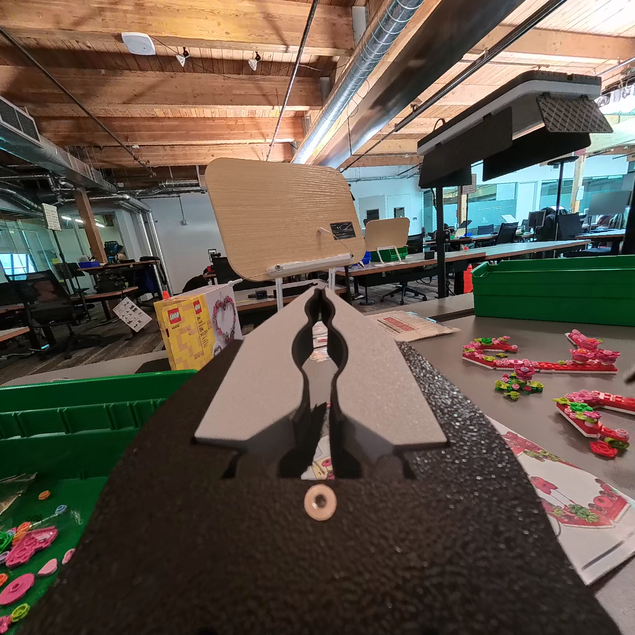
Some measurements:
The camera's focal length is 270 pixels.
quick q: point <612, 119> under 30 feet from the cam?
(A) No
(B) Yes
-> B
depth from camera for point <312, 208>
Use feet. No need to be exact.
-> 2 feet
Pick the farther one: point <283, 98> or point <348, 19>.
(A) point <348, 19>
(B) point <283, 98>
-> B
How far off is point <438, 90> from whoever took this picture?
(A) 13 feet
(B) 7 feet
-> A
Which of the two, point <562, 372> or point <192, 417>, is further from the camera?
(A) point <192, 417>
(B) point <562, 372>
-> B
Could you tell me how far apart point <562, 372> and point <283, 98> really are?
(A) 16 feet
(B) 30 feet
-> A
